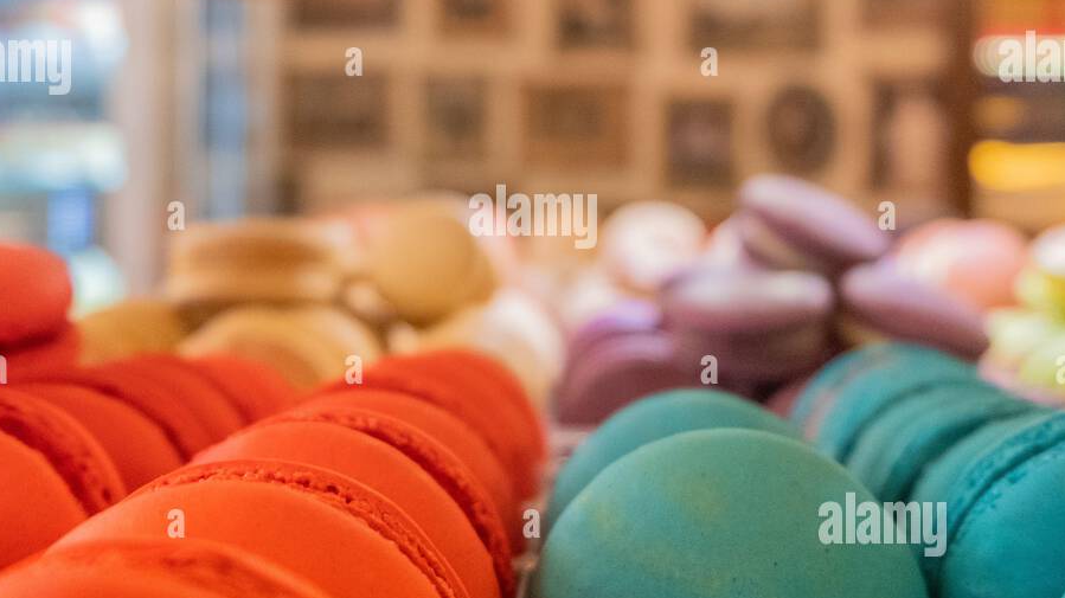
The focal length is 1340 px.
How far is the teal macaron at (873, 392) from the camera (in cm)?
25.9
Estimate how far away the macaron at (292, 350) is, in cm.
32.5
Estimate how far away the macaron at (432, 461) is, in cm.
20.3
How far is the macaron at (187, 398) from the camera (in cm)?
23.1
